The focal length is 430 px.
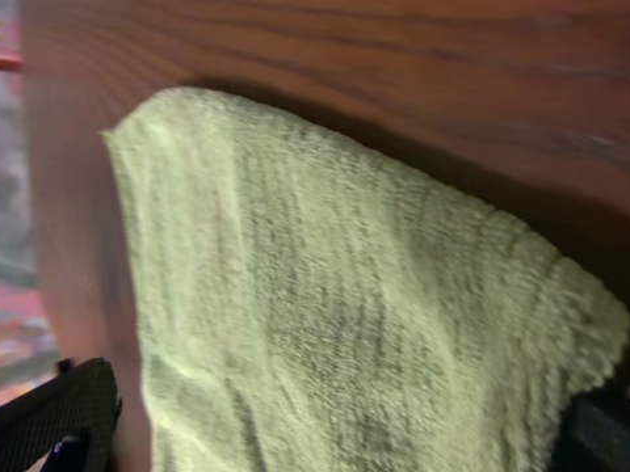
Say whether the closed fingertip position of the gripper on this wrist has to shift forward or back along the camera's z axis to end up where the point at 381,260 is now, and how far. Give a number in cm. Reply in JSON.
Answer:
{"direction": "forward", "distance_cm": 2.8}

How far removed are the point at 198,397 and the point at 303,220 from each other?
145 millimetres

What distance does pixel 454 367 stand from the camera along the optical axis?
107 millimetres

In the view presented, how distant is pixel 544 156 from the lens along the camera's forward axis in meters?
0.089

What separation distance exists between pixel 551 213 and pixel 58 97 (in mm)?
542

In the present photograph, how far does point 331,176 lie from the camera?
13.4cm

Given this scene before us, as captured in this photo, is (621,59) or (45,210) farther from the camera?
(45,210)

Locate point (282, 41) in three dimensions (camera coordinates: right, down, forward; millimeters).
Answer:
(-12, -70, 153)

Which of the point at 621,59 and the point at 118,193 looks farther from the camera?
the point at 118,193

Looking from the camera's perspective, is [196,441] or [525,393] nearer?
[525,393]

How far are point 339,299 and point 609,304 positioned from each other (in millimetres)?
78

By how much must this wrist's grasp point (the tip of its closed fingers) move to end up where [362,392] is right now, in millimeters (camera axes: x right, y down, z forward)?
(15, 16, 42)

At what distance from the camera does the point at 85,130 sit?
397 millimetres

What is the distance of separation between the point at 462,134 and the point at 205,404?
200mm

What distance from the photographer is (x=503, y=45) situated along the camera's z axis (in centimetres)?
9.3

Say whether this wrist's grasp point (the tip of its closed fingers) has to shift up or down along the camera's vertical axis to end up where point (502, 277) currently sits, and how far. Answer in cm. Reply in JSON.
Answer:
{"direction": "up", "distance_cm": 2.5}

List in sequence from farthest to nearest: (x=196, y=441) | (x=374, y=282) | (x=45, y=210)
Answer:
(x=45, y=210) → (x=196, y=441) → (x=374, y=282)

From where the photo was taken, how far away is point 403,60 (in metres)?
0.113

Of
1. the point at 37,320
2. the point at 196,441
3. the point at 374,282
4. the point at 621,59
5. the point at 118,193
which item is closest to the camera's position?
the point at 621,59

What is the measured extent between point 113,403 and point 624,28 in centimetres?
12.7

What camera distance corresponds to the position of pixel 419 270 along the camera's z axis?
112mm

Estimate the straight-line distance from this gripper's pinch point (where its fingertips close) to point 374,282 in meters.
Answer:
0.042

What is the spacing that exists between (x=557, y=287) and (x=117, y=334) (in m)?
0.384

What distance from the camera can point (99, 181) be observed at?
1.237ft

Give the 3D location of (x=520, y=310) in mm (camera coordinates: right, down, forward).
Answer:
(44, 16, 91)

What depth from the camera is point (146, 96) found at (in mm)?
265

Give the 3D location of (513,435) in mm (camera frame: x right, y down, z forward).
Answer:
(43, 43, 92)
